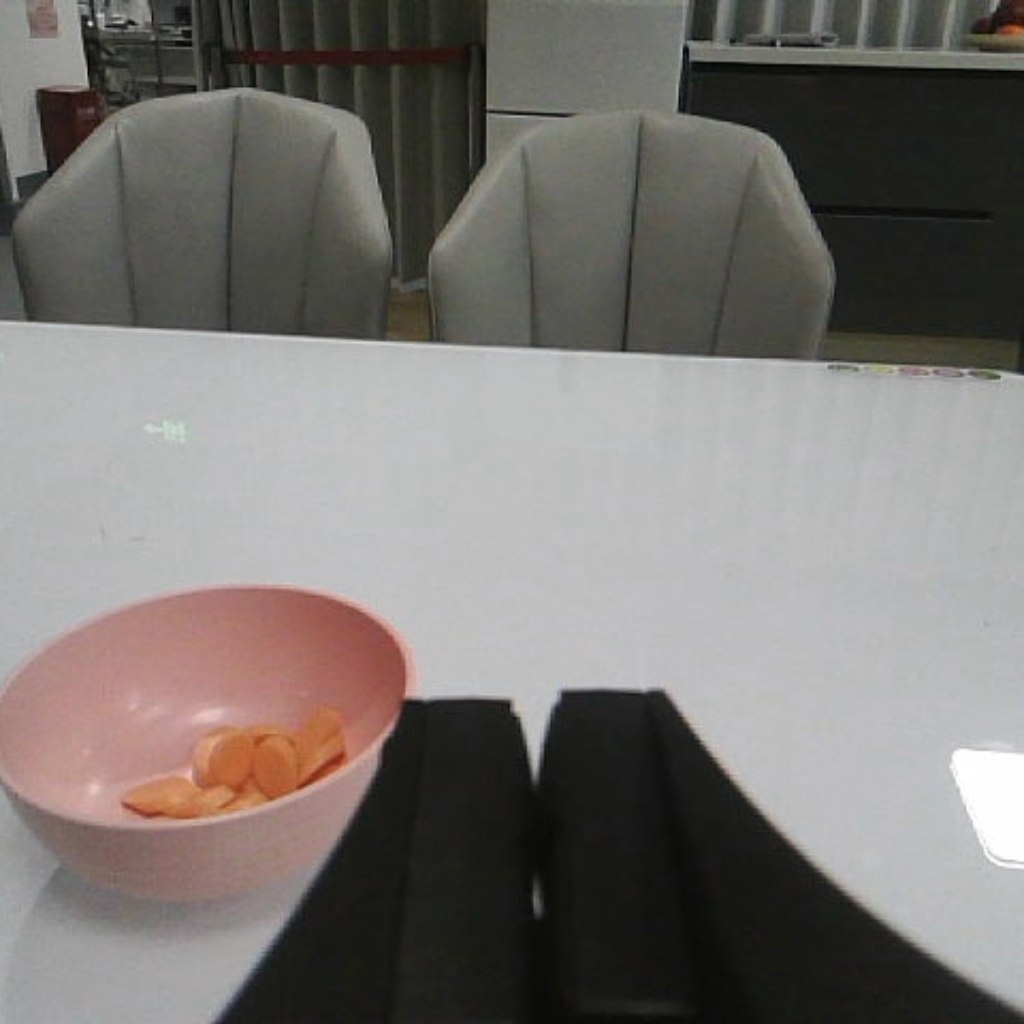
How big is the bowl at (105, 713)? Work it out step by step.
True span ≈ 13.1 cm
Opposite edges: (13, 805), (412, 672)
Span in pixels = sqrt((412 - 13)^2 + (805 - 672)^2) = 421 px
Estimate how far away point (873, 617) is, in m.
0.513
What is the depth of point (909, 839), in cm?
37.5
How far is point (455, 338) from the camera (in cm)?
126.6
